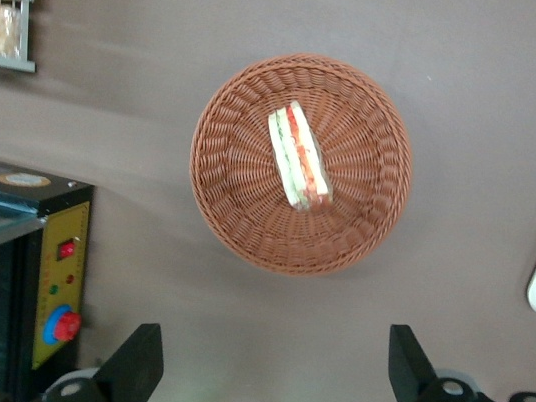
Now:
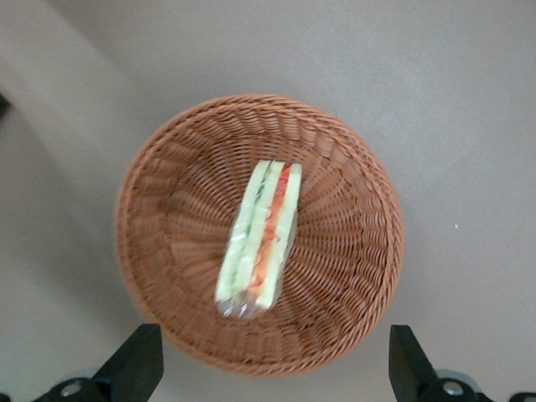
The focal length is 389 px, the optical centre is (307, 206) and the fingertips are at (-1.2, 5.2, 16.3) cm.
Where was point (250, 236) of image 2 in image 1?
[290, 159]
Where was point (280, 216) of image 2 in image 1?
[301, 137]
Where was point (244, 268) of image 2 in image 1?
[297, 177]
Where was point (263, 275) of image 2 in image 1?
[312, 175]
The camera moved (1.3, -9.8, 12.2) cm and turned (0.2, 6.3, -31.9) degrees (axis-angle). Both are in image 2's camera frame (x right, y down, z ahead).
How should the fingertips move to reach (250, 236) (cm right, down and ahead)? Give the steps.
Match in image 1: (290, 159)
Lens distortion: small
Without the rotation = (290, 159) rotated by (-0.2, -6.3, 31.9) degrees = (276, 146)
Parallax in y = 146 - 236 = -90 px
Pixels from centre = 146 - 206 = -60 px
Depth = (focal length * move down - pixels from centre * move ahead) / parallax = (389 * (-9.8) - (-60) * 12.2) / (-90) = (-3812.2 - (-732)) / (-90) = -3080.2 / (-90) = 34.2 cm
Right of the camera = (x - centre x) * depth / focal length = (250 - 307) * 34.2 / 389 = -5.0 cm
Down from the camera = (y - centre y) * depth / focal length = (236 - 206) * 34.2 / 389 = 2.6 cm
From the fingertips = (right, down, depth) - fingertips = (-5.0, 2.6, 34.2) - (-1.2, 5.2, 16.3) = (-3.8, -2.6, 17.9) cm
Between the fingers? no
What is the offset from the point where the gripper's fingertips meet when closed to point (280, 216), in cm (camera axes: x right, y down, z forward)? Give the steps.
Match in image 1: (301, 137)
Lens distortion: small
Without the rotation = (301, 137) rotated by (-0.2, -6.3, 31.9) degrees = (297, 134)
Parallax in y = 134 - 216 = -82 px
Pixels from centre = 134 - 206 = -72 px
Depth = (focal length * move down - pixels from centre * move ahead) / parallax = (389 * (-9.8) - (-72) * 12.2) / (-82) = (-3812.2 - (-878.4)) / (-82) = -2933.8 / (-82) = 35.8 cm
Right of the camera = (x - centre x) * depth / focal length = (280 - 307) * 35.8 / 389 = -2.5 cm
Down from the camera = (y - centre y) * depth / focal length = (216 - 206) * 35.8 / 389 = 0.9 cm
From the fingertips = (right, down, depth) - fingertips = (-2.5, 0.9, 35.8) - (-1.2, 5.2, 16.3) = (-1.3, -4.3, 19.5) cm
Between the fingers? no
